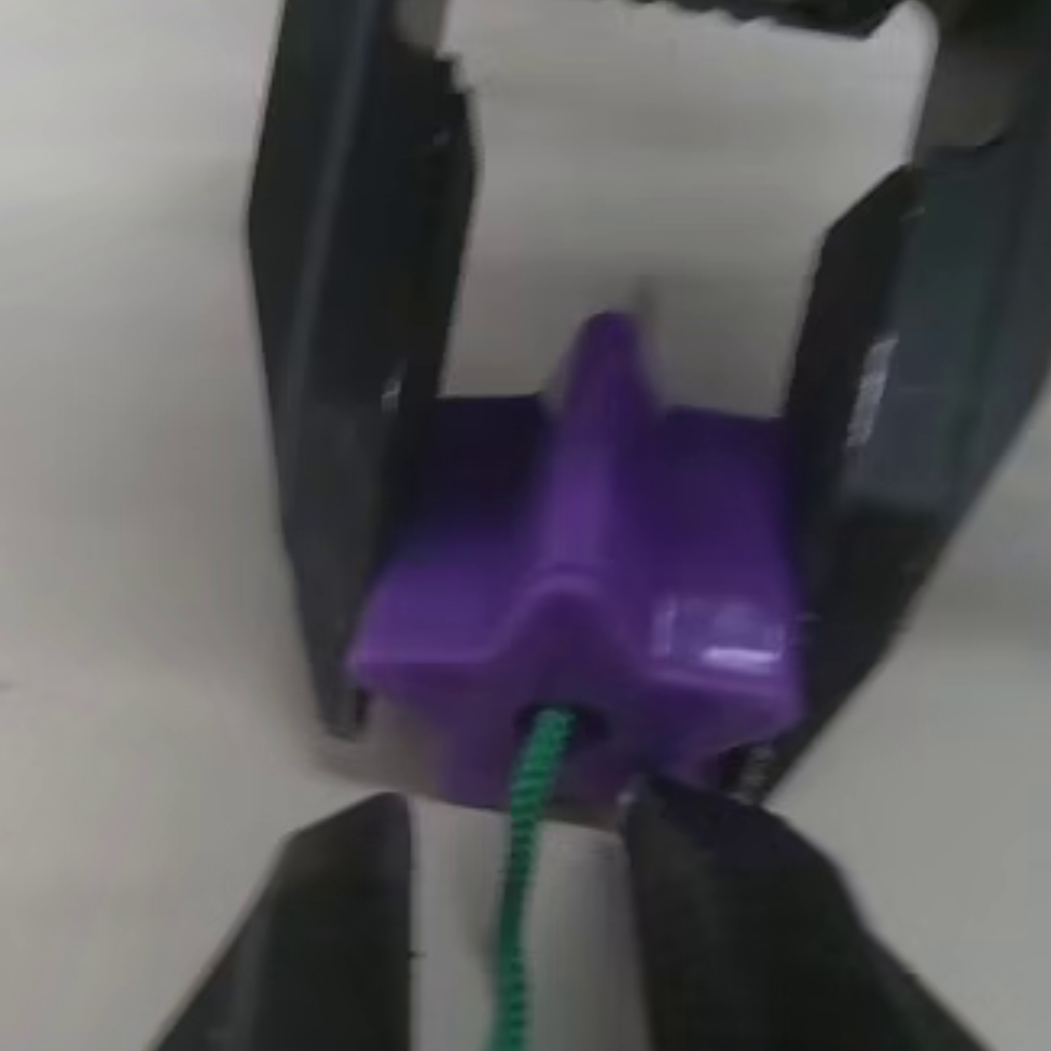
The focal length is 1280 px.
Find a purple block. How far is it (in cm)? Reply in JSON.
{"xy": [590, 561], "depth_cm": 8.4}
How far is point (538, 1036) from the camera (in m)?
0.098
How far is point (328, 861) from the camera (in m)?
0.084
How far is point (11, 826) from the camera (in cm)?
10.9
